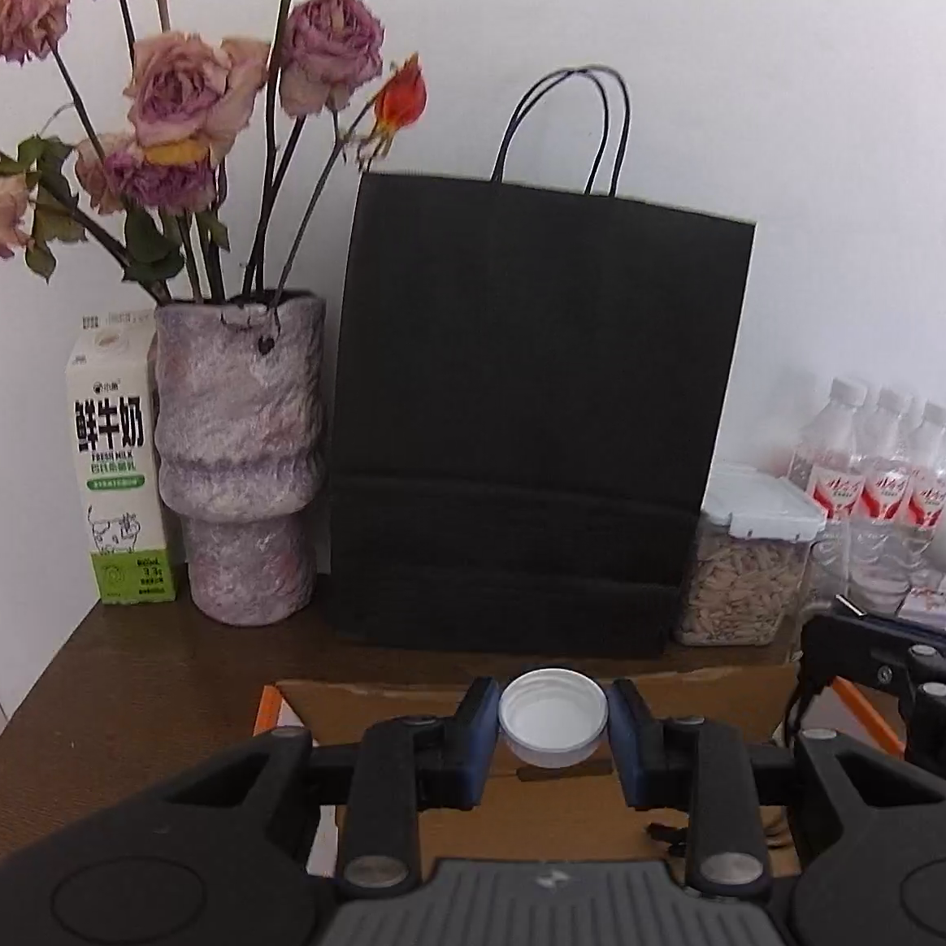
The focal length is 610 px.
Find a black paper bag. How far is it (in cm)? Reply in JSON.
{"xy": [536, 423], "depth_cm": 39.4}
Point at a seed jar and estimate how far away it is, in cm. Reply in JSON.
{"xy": [752, 570], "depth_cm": 46.3}
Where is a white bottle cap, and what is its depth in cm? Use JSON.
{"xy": [554, 716], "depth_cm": 14.5}
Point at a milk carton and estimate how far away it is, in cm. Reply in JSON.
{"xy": [118, 456], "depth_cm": 37.2}
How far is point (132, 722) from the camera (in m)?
0.316
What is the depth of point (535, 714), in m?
0.145
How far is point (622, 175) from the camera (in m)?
0.419
